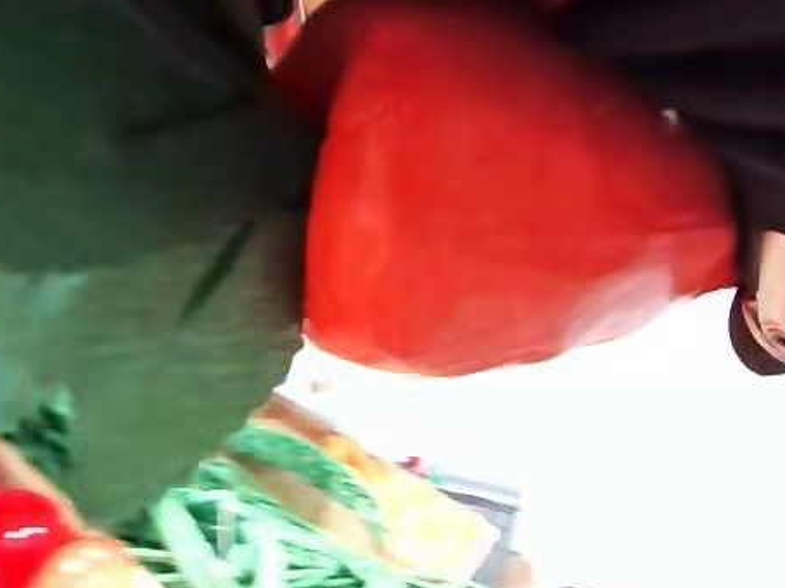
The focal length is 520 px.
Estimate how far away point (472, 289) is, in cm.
8.0
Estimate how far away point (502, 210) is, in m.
0.076
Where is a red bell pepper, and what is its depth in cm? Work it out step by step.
Pixel: (507, 184)
Edges: (314, 175), (681, 129)
Apparent size = √((681 − 314)² + (175 − 129)²) = 370 px
Actual size ≈ 5.5 cm
Distance = focal length × actual size / apparent size = 520 × 5.5 / 370 = 7.7 cm
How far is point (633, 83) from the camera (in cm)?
7.4
